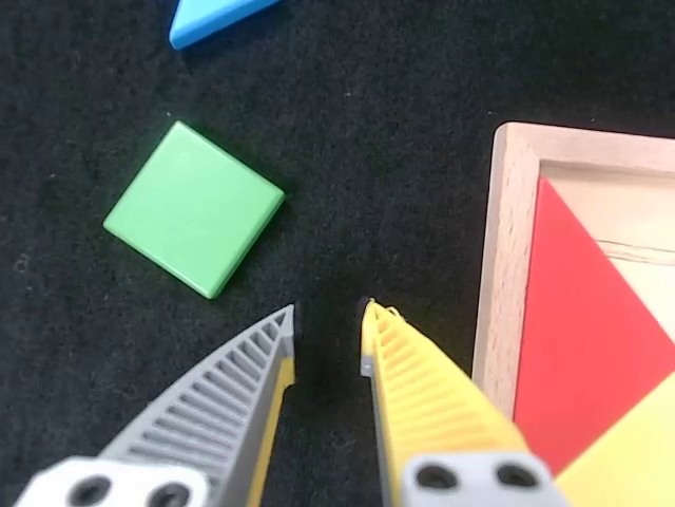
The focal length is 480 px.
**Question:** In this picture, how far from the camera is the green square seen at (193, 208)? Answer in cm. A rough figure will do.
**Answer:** about 13 cm

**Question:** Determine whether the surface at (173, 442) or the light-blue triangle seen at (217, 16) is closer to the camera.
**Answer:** the surface at (173, 442)

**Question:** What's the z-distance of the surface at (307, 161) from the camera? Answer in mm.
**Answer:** about 139 mm

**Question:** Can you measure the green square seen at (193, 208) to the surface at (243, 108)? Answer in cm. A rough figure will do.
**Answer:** about 3 cm

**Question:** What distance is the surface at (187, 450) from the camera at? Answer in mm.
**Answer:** about 80 mm

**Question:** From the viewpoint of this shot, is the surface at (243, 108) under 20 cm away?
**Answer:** yes

